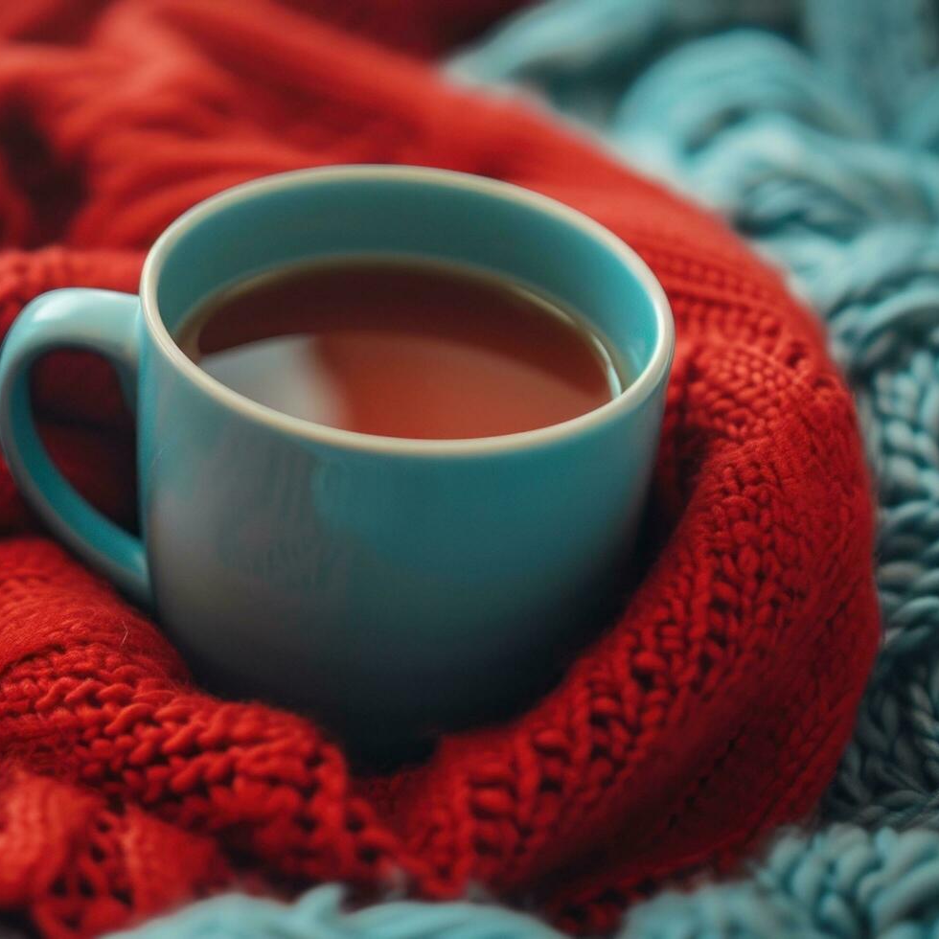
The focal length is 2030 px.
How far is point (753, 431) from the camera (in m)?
0.332
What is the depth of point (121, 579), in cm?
35.4
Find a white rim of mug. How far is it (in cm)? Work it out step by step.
Pixel: (376, 440)
Edge pixels: (140, 288), (673, 344)
Size in pixels = √((673 − 140)² + (344 − 288)²) = 536 px
Actual size ≈ 8.3 cm
Distance = focal length × actual size ÷ size in pixels = 2030 × 8.3 ÷ 536 = 31.4 cm
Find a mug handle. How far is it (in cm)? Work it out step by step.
Pixel: (26, 445)
Edge pixels: (56, 290), (133, 599)
Size in pixels = √((133 − 56)² + (599 − 290)²) = 318 px
Actual size ≈ 5.4 cm
Distance = focal length × actual size ÷ size in pixels = 2030 × 5.4 ÷ 318 = 34.5 cm
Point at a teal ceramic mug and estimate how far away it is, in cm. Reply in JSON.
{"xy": [355, 509], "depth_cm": 29.8}
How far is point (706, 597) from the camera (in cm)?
31.5
